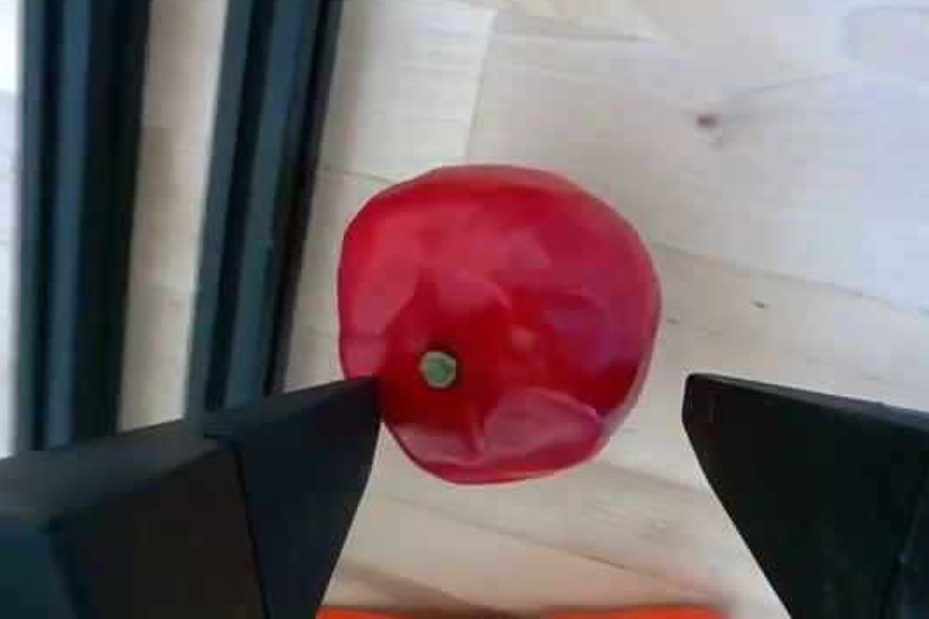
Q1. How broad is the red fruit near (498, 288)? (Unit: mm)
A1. 58 mm

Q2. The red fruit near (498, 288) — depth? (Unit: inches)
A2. 3.6 in

